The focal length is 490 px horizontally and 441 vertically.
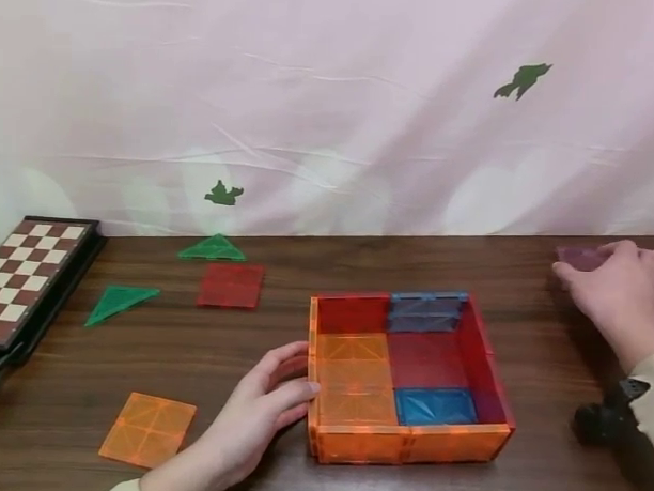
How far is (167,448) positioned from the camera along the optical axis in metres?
0.45

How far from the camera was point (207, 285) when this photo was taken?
61.3 centimetres

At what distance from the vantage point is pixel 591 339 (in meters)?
0.55

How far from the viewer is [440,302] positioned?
0.51 m

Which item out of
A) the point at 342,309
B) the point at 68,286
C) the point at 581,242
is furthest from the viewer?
the point at 581,242

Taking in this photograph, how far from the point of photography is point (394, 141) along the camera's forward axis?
565 millimetres

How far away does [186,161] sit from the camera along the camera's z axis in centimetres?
58.1

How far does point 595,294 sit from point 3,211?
2.285 ft

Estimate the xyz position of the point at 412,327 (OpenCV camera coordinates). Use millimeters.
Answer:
(92, 100, 547)

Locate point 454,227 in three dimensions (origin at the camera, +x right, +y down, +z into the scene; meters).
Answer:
(0.165, -0.024, 0.674)

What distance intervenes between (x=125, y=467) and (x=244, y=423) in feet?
0.53

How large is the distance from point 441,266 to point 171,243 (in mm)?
366

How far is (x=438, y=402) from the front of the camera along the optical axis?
49.3 centimetres

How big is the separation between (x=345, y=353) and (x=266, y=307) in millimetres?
115

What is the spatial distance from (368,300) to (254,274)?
185 mm

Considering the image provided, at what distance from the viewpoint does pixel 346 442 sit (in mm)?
406

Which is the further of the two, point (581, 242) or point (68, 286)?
point (581, 242)

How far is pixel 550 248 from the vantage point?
2.176 ft

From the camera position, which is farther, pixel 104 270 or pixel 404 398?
pixel 104 270

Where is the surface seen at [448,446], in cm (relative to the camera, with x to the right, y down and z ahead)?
(10.0, 18.6, 41.0)

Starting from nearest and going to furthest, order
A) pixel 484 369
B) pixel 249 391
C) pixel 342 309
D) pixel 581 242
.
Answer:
pixel 249 391
pixel 484 369
pixel 342 309
pixel 581 242

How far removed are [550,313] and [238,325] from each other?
0.35 metres
